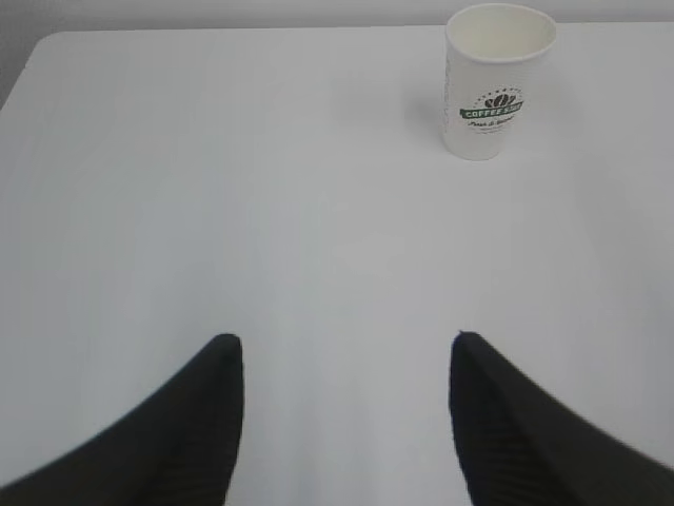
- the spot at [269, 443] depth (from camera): 0.333 metres
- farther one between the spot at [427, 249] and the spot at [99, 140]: The spot at [99, 140]
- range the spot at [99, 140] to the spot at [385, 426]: 0.384 metres
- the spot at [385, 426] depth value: 0.339 metres
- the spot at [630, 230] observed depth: 0.439 metres
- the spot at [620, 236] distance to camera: 0.435 metres
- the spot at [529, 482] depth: 0.077 metres
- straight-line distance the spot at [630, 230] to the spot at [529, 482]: 0.425 metres
